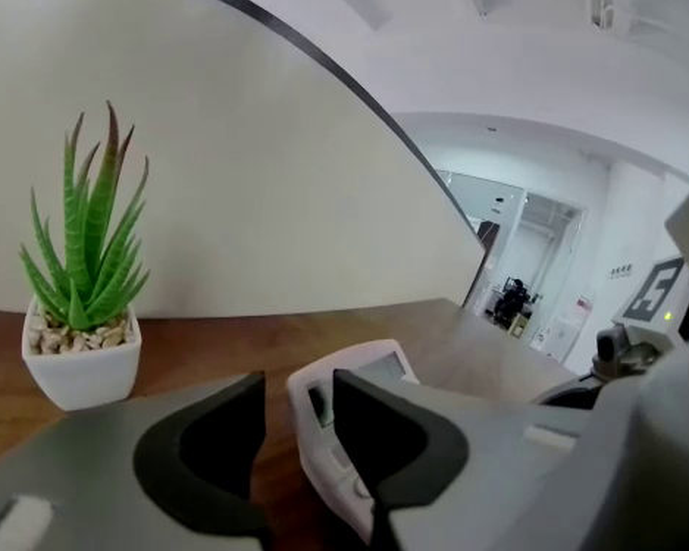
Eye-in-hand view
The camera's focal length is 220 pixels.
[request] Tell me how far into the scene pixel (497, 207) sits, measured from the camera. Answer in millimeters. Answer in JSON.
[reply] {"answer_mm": 3211}
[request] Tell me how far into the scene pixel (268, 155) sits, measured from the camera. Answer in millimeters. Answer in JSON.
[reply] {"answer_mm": 160}
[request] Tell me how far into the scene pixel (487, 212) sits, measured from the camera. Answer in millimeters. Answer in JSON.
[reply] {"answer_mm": 3320}
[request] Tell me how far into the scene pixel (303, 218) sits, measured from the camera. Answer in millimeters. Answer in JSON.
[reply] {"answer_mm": 213}
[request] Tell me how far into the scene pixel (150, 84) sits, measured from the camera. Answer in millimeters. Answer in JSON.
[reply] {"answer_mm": 78}
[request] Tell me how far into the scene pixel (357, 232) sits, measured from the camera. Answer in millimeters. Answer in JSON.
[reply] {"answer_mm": 283}
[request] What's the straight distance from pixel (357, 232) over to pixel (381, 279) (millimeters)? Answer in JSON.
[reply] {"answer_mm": 124}
